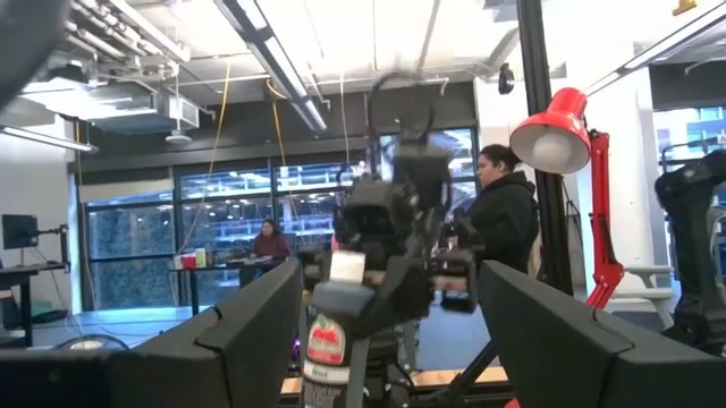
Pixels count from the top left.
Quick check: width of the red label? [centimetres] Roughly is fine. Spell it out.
Three centimetres.
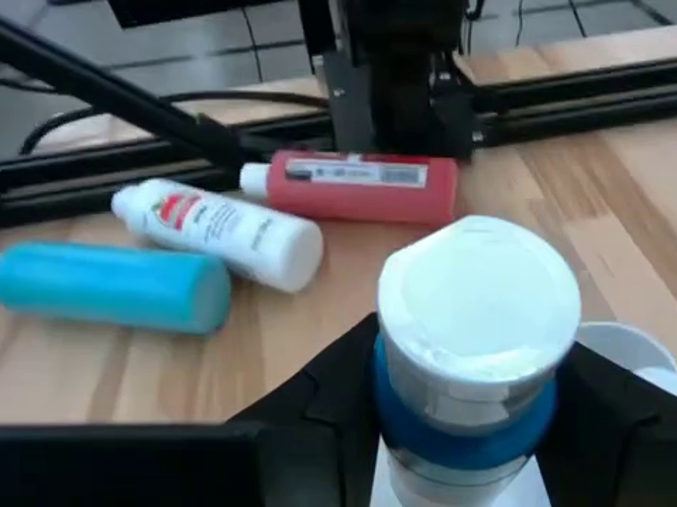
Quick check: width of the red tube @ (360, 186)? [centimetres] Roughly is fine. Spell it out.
Five centimetres.
